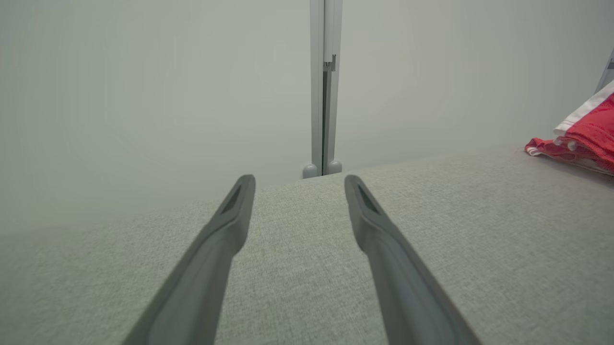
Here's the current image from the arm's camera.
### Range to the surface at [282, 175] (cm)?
62.7cm

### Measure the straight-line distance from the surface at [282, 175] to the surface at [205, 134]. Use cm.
21.5cm

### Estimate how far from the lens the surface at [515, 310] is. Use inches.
5.5in

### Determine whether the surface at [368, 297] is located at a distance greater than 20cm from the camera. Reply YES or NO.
NO

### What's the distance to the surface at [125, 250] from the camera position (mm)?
210mm

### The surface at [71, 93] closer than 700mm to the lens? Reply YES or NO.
YES

